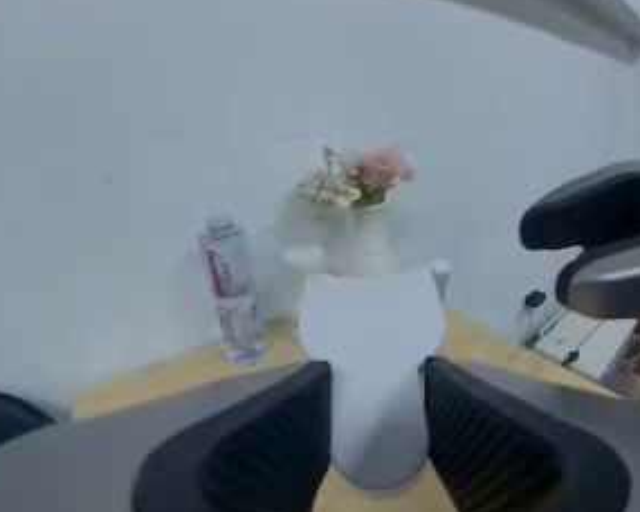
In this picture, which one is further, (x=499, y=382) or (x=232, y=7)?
(x=232, y=7)

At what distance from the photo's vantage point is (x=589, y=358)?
0.974m

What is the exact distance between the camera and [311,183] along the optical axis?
0.476m

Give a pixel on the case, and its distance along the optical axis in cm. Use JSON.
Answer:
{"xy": [376, 382], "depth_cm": 10.8}

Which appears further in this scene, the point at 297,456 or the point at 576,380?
the point at 576,380

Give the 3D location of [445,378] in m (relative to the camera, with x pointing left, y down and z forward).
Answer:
(-0.035, 0.036, 0.091)

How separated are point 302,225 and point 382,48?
1.166 feet

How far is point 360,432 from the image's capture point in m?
0.106

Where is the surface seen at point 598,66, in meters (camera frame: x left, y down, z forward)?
(-1.124, -0.745, 0.954)

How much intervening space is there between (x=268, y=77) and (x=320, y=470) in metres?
0.502

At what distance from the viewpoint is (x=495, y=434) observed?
0.217ft

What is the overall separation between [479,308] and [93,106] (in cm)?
101.2

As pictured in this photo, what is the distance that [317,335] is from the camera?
12.0 cm

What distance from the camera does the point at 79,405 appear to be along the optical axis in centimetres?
45.1

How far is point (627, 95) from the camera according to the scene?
1.182 metres

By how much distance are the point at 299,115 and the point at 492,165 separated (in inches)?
21.52

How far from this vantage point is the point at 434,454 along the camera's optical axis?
0.318 feet

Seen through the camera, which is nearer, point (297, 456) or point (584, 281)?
point (297, 456)
